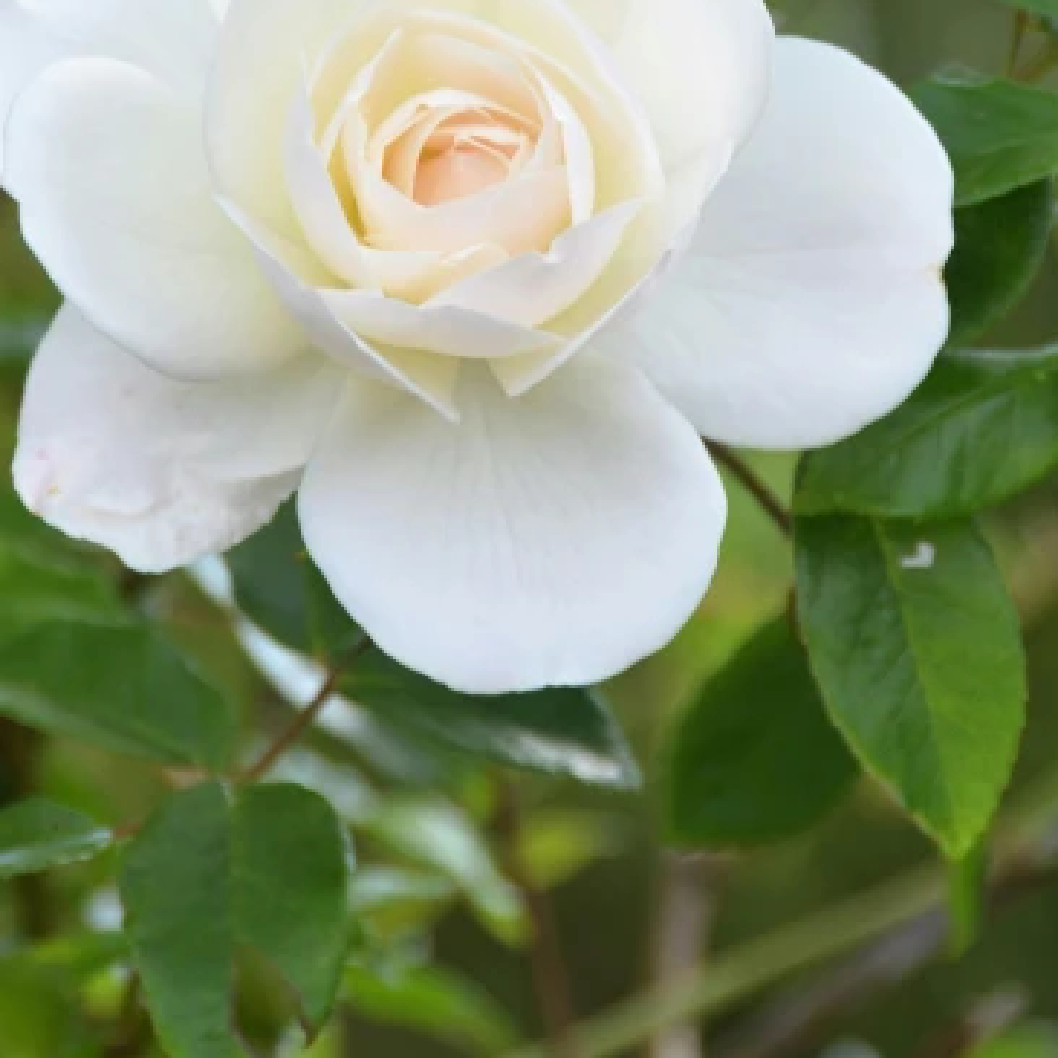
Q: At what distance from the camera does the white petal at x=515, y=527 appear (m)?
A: Estimated at 0.274 m.
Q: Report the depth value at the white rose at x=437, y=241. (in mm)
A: It's about 273 mm away.
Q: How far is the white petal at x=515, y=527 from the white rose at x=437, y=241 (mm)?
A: 24 mm
